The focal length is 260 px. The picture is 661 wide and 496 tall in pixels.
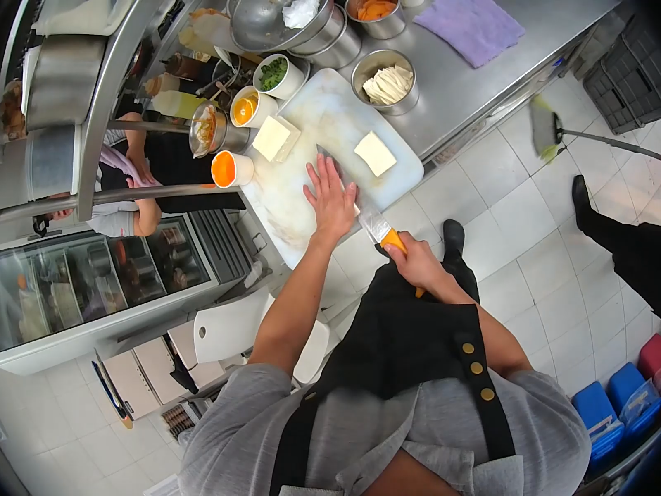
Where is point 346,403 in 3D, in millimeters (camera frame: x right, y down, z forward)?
(18, 159, 226)

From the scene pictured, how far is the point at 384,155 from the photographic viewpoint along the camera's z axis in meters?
0.456

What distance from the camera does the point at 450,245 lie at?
44.39 inches

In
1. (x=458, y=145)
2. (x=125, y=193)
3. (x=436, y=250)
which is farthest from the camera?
(x=436, y=250)

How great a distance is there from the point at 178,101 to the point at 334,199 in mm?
504

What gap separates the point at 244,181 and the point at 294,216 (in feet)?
0.594

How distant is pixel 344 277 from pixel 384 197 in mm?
1144

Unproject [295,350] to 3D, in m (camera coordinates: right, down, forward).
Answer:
(-0.054, 0.163, 0.383)

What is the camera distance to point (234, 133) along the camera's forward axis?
606mm

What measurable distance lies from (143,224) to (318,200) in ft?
2.269

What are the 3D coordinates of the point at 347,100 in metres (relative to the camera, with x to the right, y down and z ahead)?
(0.038, -0.309, 0.473)

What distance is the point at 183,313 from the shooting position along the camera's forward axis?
165.1 centimetres

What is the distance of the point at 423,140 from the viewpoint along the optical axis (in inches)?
18.27

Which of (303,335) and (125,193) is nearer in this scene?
(303,335)

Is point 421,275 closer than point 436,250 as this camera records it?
Yes

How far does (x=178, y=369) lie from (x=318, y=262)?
1086 mm

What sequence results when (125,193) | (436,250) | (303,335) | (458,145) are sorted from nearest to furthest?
(303,335) < (125,193) < (458,145) < (436,250)

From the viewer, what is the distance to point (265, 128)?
52.5 cm

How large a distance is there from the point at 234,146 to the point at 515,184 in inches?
49.51

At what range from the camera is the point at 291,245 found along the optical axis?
0.611 metres

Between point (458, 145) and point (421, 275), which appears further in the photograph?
point (458, 145)

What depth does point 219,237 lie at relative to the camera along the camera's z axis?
60.34 inches

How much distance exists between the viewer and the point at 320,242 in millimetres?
487
